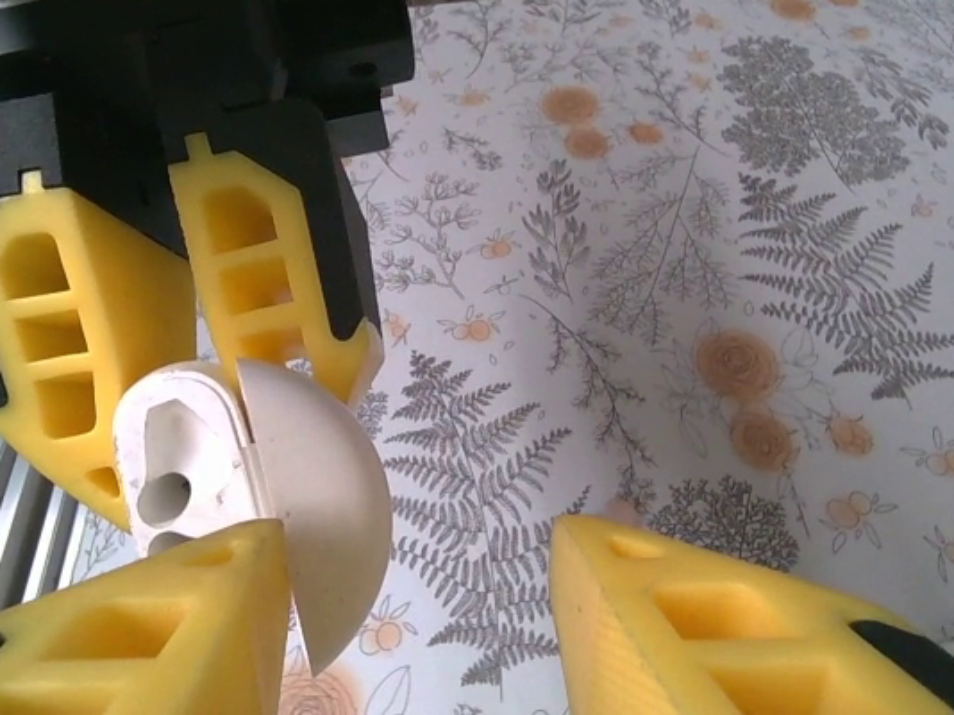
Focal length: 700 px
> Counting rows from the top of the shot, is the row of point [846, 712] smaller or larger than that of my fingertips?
Larger
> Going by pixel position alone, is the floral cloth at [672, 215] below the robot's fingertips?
No
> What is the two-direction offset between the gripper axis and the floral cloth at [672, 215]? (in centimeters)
Right: 15.3 centimeters / down: 6.4 centimeters
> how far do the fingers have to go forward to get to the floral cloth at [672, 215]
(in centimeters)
31.8 centimeters
